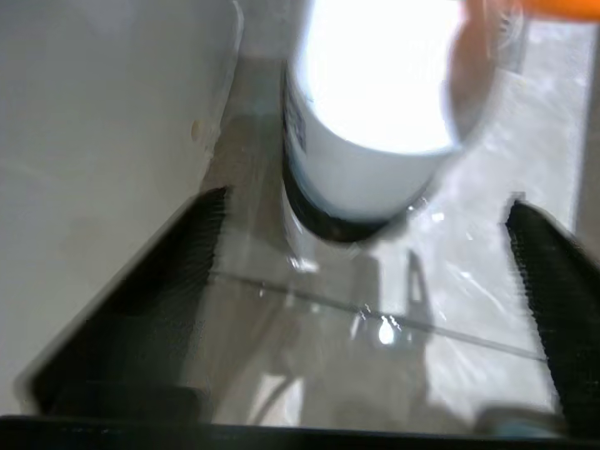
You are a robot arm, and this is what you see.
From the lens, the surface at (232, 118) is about 0.344 m away.
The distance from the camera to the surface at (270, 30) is 0.348 m.
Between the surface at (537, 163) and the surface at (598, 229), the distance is 0.071 m.
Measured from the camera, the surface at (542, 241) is 0.098 m away.
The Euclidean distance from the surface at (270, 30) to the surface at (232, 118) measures 0.084 m.
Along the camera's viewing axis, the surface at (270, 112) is 0.345 m out.
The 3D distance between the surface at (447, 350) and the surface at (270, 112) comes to 0.240 m.
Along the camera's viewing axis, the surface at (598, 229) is 0.299 m out.
